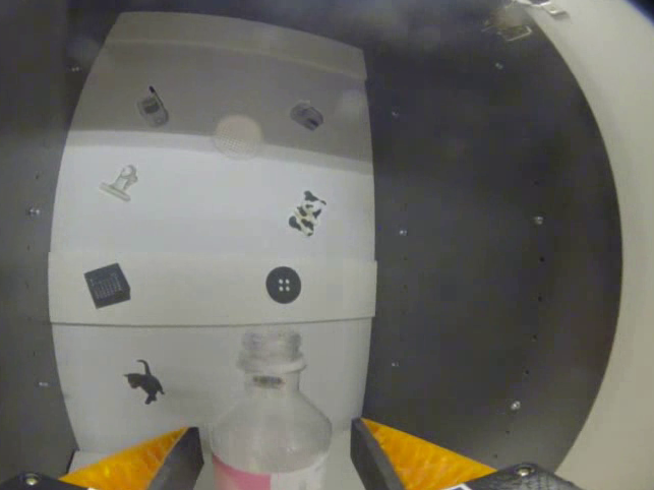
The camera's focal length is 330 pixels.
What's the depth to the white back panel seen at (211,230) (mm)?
Roughly 89 mm from the viewpoint.

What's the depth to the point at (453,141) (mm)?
I'd estimate 85 mm.

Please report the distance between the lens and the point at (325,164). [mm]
I'd say 110 mm.

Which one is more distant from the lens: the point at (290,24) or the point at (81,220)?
My answer is the point at (290,24).

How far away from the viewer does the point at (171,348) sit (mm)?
Close to 81 mm.

